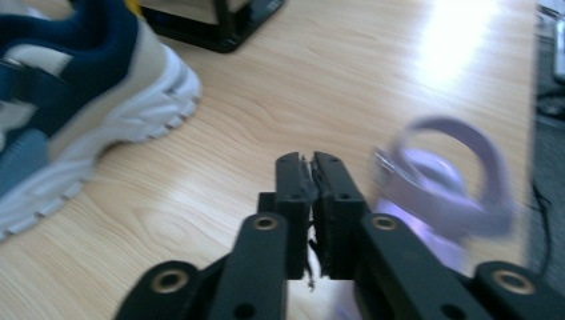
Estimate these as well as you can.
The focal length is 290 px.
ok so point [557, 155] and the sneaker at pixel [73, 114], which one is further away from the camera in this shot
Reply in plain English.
The farther one is point [557, 155].
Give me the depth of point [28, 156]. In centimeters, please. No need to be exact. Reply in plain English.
Its depth is about 18 centimeters.
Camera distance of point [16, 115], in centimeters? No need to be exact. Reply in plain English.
About 17 centimeters.
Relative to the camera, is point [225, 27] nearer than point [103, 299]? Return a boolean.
False
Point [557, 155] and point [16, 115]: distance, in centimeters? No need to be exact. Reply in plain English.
That's roughly 131 centimeters.
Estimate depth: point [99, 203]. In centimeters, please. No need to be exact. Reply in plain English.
21 centimeters from the camera.
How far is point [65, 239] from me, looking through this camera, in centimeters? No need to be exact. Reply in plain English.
I'd say 19 centimeters.
